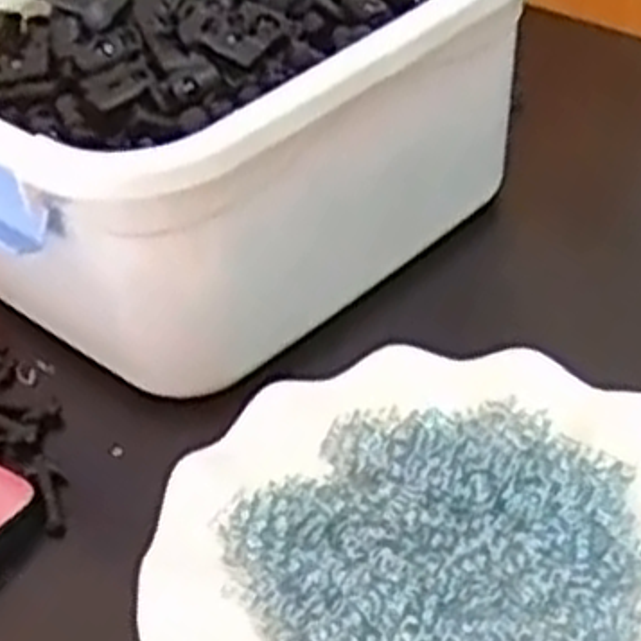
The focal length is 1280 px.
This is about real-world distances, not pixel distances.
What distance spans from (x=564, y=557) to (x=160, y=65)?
24.2cm

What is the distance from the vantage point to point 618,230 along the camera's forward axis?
0.556 metres

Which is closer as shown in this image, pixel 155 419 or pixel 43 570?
pixel 43 570

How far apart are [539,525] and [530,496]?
1.2 cm

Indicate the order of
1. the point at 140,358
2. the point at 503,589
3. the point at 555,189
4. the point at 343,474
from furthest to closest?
the point at 555,189
the point at 140,358
the point at 343,474
the point at 503,589

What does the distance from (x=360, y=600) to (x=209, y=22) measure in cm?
24.4

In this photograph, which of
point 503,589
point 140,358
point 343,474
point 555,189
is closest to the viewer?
point 503,589

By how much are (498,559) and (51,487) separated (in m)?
0.167

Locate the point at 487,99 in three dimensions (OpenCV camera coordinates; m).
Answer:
(0.068, -0.090, 0.538)

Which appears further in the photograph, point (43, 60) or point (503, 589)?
point (43, 60)

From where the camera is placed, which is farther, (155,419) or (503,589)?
(155,419)

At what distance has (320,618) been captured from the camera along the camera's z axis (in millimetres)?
392

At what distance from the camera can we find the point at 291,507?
0.425 meters

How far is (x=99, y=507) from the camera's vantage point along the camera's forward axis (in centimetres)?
46.5

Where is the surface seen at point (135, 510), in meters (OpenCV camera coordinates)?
(-0.068, 0.070, 0.468)

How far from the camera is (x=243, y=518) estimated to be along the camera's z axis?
0.424 m

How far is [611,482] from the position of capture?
1.389 ft

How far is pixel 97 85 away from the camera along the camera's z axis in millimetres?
496

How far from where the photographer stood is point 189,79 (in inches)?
19.56

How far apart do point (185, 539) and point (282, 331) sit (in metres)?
0.127

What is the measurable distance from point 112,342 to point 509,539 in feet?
0.571

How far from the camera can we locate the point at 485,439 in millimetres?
442

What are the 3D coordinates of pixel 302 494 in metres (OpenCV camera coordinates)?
(-0.006, 0.059, 0.431)
